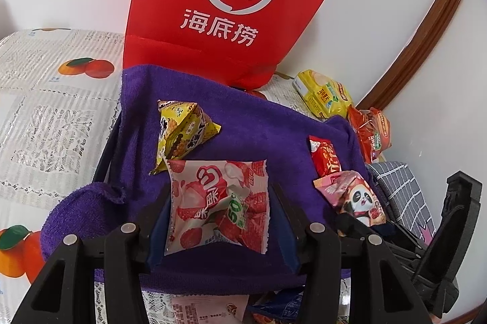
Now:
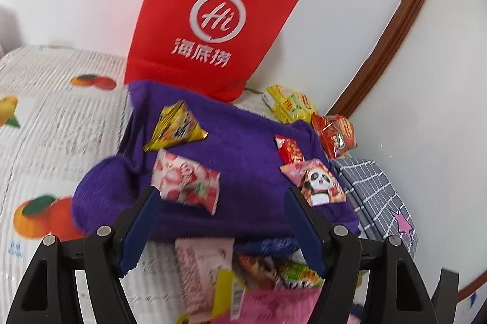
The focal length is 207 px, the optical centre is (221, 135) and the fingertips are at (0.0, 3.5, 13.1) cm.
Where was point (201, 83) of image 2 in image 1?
[219, 67]
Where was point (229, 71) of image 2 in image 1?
[255, 52]
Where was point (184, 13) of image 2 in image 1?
out of view
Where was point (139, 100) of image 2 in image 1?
[134, 92]
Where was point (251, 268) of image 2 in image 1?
out of view
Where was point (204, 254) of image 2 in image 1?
[208, 314]
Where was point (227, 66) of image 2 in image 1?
[254, 45]
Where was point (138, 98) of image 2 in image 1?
[133, 89]
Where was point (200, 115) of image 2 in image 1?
[216, 110]
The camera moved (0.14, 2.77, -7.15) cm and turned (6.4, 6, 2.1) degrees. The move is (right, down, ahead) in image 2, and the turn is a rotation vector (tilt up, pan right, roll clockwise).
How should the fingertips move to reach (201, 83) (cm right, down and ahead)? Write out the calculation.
Match in image 1: (219, 67)
Lens distortion: small
Corrected for the turn = (219, 67) rotated by (-6.4, -6, -2.1) degrees = (196, 92)
Shift in y = 92 - 83 = 9 px, too small to triangulate
Depth: about 35.2 cm
Right of the camera: about -3.5 cm
Down from the camera: about -9.0 cm
Offset = (right, down, depth) - fingertips = (-3.5, -9.0, 35.2) - (0.0, 3.5, 13.1) = (-3.5, -12.5, 22.1) cm
Would the fingertips close on that exact spot? no
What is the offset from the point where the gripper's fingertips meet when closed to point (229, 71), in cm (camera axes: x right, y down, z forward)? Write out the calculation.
Match in image 1: (255, 52)
Lens distortion: small
Corrected for the turn = (255, 52) rotated by (-6.4, -6, -2.1) degrees = (230, 78)
Shift in y = 78 - 71 = 7 px, too small to triangulate
Depth: about 34.7 cm
Right of the camera: about 1.3 cm
Down from the camera: about -11.0 cm
Offset = (right, down, depth) - fingertips = (1.3, -11.0, 34.7) - (0.0, 3.5, 13.1) = (1.3, -14.5, 21.6) cm
Would the fingertips close on that exact spot? no
